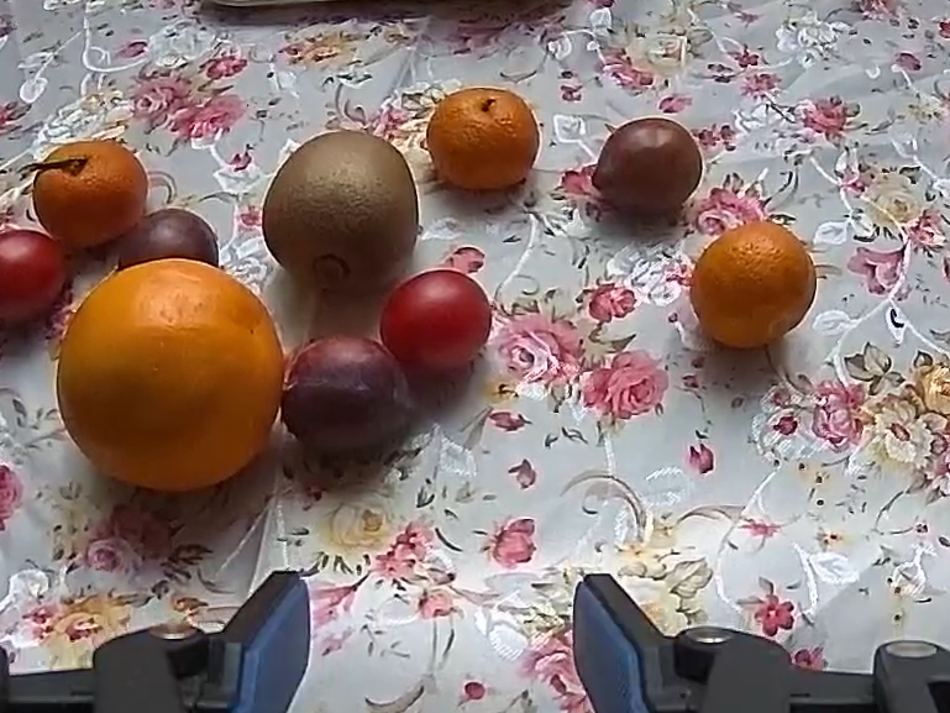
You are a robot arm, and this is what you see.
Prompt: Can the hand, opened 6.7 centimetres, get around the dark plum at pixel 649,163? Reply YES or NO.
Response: YES

